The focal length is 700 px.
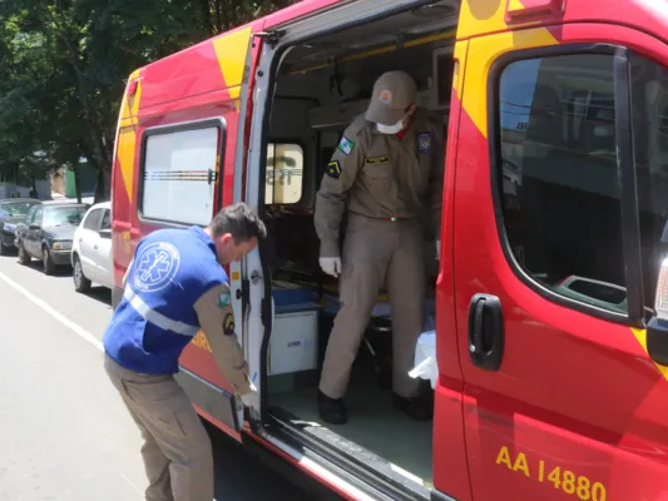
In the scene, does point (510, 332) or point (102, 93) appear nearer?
point (510, 332)

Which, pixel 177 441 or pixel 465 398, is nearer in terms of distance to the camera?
pixel 465 398

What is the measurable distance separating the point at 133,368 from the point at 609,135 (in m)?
2.19

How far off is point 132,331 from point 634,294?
207 centimetres

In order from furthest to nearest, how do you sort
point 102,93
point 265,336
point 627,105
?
1. point 102,93
2. point 265,336
3. point 627,105

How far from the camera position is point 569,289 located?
2170 mm

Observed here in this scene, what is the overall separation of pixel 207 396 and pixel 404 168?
176cm

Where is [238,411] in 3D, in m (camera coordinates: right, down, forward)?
(-0.52, 0.88, 3.84)

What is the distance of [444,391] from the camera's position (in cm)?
256

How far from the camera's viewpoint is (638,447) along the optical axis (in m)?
1.94

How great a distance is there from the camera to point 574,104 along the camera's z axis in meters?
2.17

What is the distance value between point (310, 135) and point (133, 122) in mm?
1900

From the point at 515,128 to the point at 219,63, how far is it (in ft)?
7.42

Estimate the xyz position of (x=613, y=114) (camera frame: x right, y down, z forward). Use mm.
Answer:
(807, -393, 2044)

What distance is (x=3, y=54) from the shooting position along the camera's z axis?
21351 mm

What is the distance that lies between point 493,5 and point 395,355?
221cm

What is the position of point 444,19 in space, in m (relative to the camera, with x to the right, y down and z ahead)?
(0.63, -1.33, 4.05)

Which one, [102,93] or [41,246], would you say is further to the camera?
[102,93]

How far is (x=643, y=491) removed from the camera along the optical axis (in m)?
1.93

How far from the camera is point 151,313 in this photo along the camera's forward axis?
9.94ft

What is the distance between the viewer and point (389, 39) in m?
4.82

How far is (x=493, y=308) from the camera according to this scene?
232 centimetres

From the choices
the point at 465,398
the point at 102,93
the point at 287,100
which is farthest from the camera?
the point at 102,93
